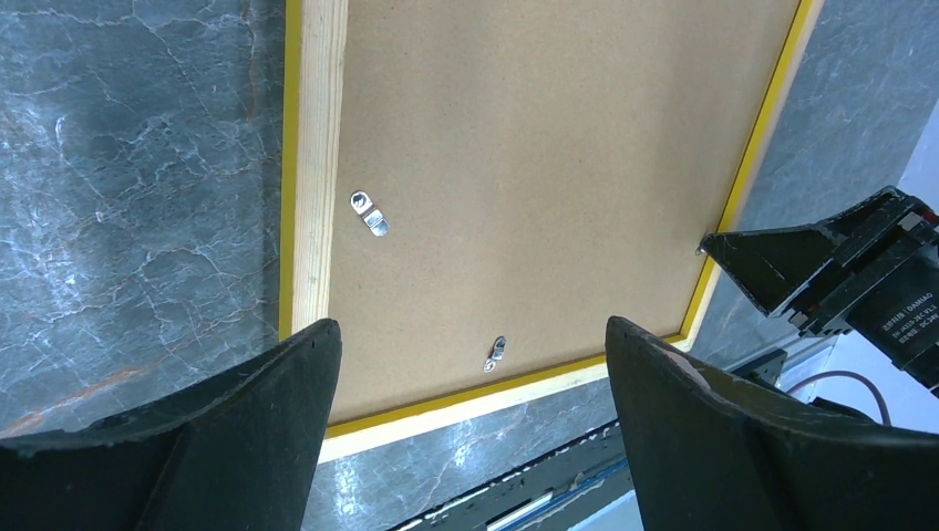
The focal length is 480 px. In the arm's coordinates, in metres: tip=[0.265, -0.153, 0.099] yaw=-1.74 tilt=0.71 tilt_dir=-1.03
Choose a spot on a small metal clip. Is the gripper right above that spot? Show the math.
Small metal clip: at (363, 207)
Where the gripper would land: (368, 240)
Error right in the picture: about -0.001 m
Error up in the picture: about 0.016 m
Picture right, in the arm's axes = (cos(yaw), sin(yaw)) = (cos(-1.74), sin(-1.74)) = (-0.168, -0.986)
Picture up, in the arm's axes = (-sin(yaw), cos(yaw)) = (0.986, -0.168)
Move = error right * picture right + error up * picture up = -0.001 * (-0.168, -0.986) + 0.016 * (0.986, -0.168) = (0.016, -0.002) m
Target = tip + move = (0.265, -0.153) + (0.016, -0.002) = (0.281, -0.155) m
Distance to move = sqrt(0.016^2 + (-0.002)^2) = 0.016 m
Lined up (within 0.02 m)? 0.016 < 0.02, so yes
